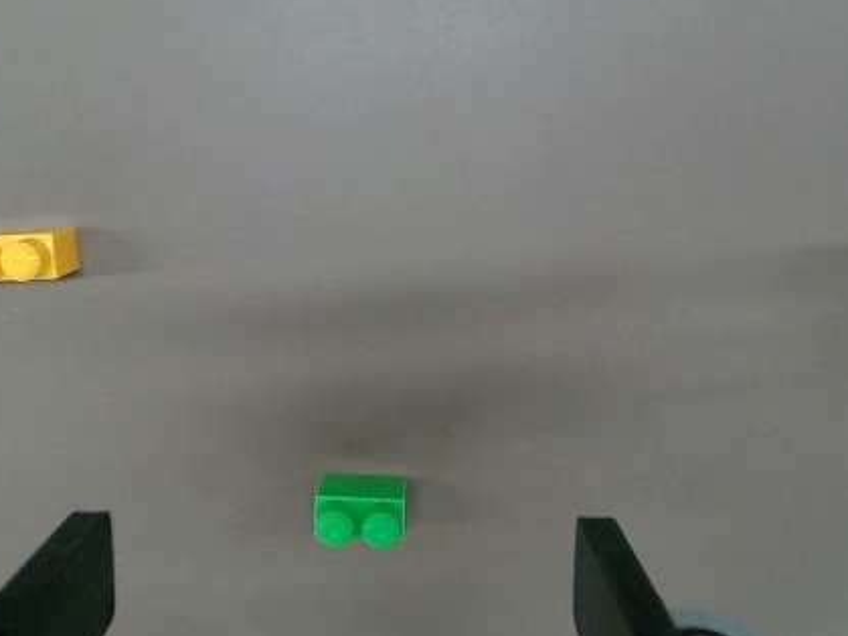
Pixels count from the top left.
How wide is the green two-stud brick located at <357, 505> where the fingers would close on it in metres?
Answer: 0.044 metres
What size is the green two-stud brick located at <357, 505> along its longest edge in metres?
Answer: 0.062 metres
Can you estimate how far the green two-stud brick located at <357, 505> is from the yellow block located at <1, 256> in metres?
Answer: 0.289 metres
